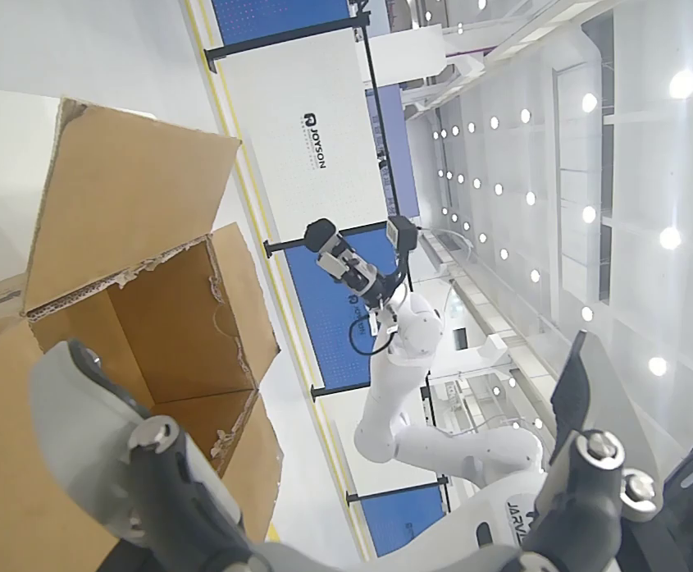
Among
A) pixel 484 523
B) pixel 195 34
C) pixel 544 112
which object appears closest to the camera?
pixel 484 523

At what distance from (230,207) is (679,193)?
543.7 cm

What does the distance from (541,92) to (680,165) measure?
2994 mm

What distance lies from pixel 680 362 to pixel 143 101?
658.0 centimetres

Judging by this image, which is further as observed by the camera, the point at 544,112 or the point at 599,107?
the point at 544,112

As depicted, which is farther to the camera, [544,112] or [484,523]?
[544,112]

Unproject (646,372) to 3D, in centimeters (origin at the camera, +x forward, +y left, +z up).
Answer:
(542.4, -460.3, -129.6)

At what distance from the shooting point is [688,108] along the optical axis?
4.382 m

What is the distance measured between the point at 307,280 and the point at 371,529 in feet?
8.732

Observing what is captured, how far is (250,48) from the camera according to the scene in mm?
2777

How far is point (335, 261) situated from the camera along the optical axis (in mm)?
597

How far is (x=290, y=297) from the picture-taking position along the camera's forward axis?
3432 millimetres

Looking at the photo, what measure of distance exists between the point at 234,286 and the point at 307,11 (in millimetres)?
2782

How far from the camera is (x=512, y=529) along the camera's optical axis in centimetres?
46.3

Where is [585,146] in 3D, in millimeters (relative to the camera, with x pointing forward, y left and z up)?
(6111, -3850, 2279)

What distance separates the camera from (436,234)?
8920 millimetres

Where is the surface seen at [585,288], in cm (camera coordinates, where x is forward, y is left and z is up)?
(648.5, -417.6, -2.0)

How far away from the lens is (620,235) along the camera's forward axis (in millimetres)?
5608

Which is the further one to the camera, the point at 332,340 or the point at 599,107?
the point at 599,107

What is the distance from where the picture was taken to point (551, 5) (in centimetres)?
565.2

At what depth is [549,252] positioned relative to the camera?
712.3 centimetres

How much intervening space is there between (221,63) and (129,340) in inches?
110.68

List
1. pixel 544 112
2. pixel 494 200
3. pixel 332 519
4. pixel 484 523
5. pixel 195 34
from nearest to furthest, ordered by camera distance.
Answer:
pixel 484 523, pixel 195 34, pixel 332 519, pixel 544 112, pixel 494 200
